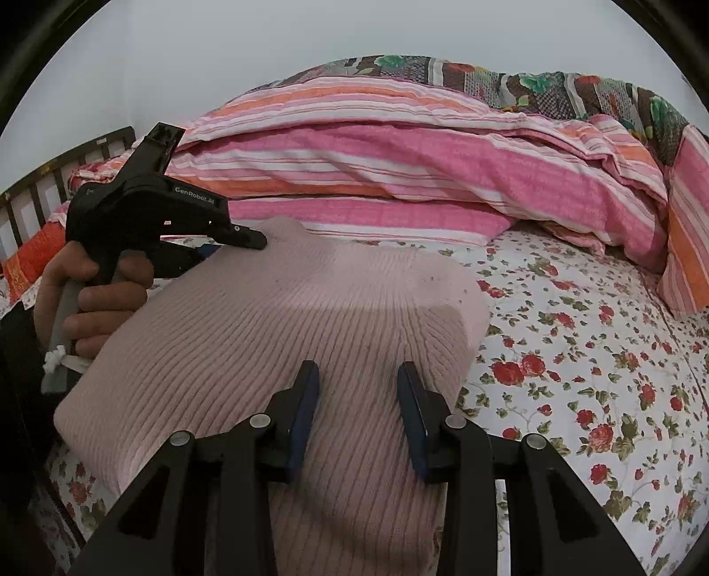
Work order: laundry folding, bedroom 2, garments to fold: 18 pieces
How far away does the spot at 189,412 sit from the point where this was shot in centimetres?
Answer: Around 9.5 cm.
distance from camera to the spot at 185,373 in centimetres?
Answer: Maybe 11.1 cm.
Who's farther from the camera here, the spot at 526,151 or the pale pink ribbed knit garment near 266,319?
Answer: The more distant is the spot at 526,151.
distance camera the floral bedsheet near 576,355
Measure in centimetres.
Answer: Roughly 15.6 cm from the viewpoint.
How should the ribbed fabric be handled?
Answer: Grip it gently by an edge and lift slowly so the knit doesn't snag or stretch.
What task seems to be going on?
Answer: Handling or folding a garment on a bed
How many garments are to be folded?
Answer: The work order lists 18 pieces to fold.
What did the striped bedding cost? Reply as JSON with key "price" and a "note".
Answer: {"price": null, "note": "The photo can't show what it cost."}
